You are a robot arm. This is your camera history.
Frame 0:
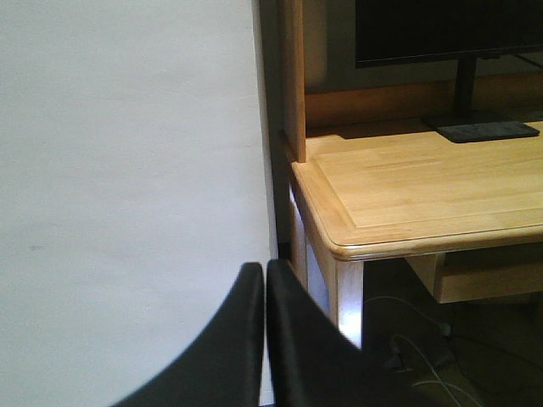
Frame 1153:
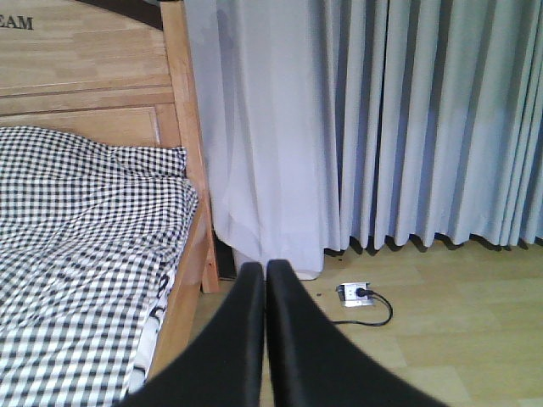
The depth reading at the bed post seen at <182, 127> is 1.30 m.
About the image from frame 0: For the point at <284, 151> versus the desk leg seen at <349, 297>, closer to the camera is the desk leg seen at <349, 297>.
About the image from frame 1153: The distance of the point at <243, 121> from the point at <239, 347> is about 1.32 m.
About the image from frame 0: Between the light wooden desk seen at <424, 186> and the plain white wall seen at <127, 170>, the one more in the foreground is the light wooden desk.
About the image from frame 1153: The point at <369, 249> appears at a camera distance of 1.75 m.
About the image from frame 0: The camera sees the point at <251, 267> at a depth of 0.11 m.
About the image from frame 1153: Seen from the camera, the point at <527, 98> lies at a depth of 1.46 m.
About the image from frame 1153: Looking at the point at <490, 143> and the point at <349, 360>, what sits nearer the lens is the point at <349, 360>.
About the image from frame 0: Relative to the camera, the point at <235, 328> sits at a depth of 0.08 m.
